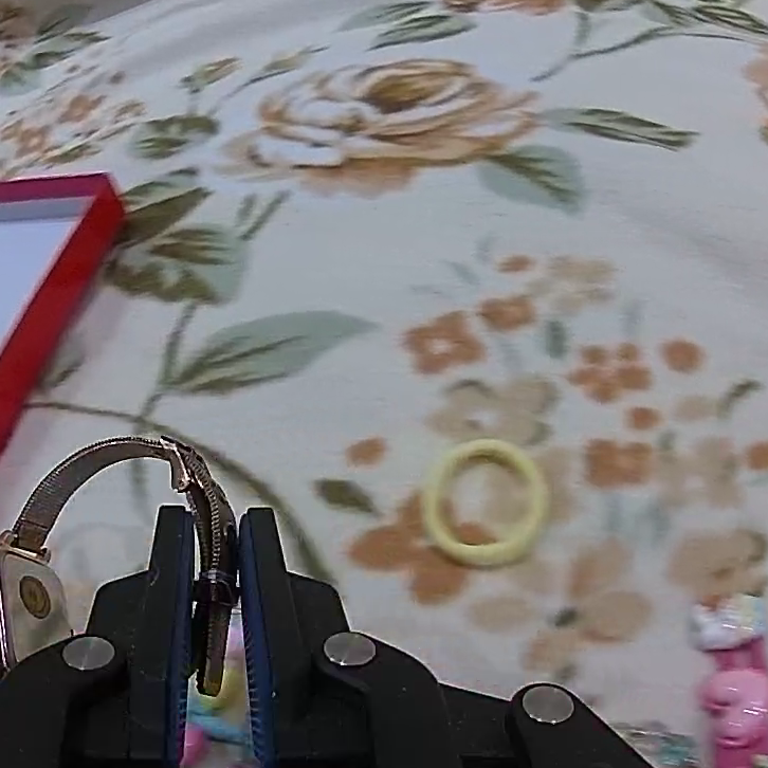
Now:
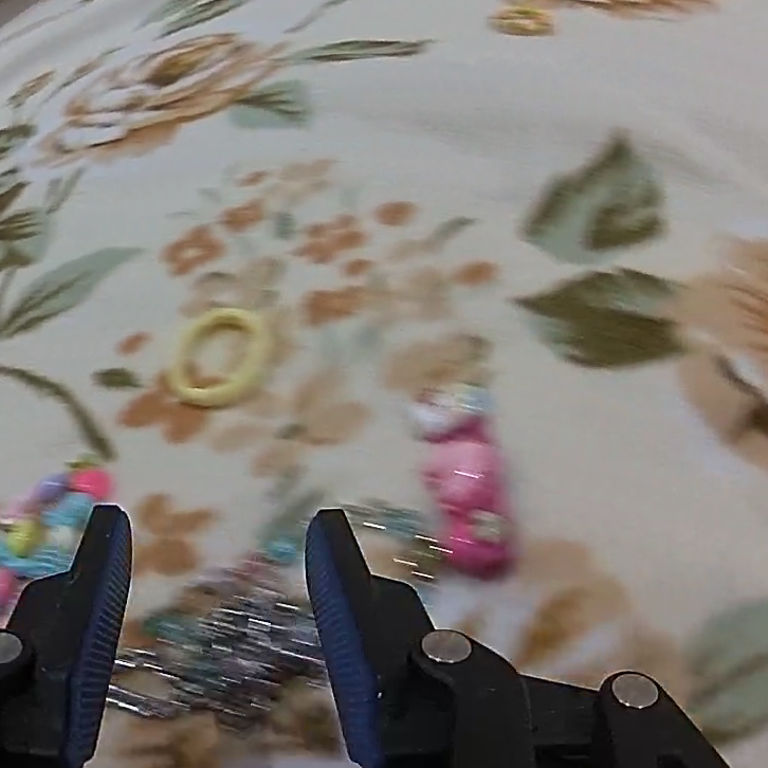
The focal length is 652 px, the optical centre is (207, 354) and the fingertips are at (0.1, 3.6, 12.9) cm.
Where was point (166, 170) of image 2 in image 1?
[401, 224]
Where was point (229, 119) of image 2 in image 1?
[479, 177]
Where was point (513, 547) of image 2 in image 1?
out of view
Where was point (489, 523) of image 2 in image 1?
[765, 767]
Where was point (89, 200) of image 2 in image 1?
[297, 236]
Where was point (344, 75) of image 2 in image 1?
[612, 156]
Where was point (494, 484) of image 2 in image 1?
out of view
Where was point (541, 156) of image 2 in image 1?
out of view
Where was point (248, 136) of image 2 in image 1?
[505, 207]
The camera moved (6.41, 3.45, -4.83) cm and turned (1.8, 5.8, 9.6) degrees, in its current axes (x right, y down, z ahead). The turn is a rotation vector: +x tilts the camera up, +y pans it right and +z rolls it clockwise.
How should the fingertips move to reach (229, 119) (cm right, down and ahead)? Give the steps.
Match in image 1: (479, 177)
Lens distortion: too large to triangulate
Estimated depth ≈ 30.9 cm
Right of the camera ≈ 1.1 cm
Down from the camera ≈ -11.7 cm
Offset = (right, down, depth) - fingertips = (1.1, -11.7, 30.9) - (0.1, 3.6, 12.9) = (1.0, -15.3, 18.0) cm
If I closed now, would that point be between the fingertips? no
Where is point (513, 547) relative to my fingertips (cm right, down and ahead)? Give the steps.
Match in image 1: out of view, so can't triangulate
Estimated depth ≈ 14.2 cm
Right of the camera ≈ 7.5 cm
Down from the camera ≈ 4.7 cm
Offset = (right, down, depth) - fingertips = (7.5, 4.7, 14.2) - (0.1, 3.6, 12.9) = (7.4, 1.1, 1.3) cm
If I closed now, would that point be between the fingertips? no
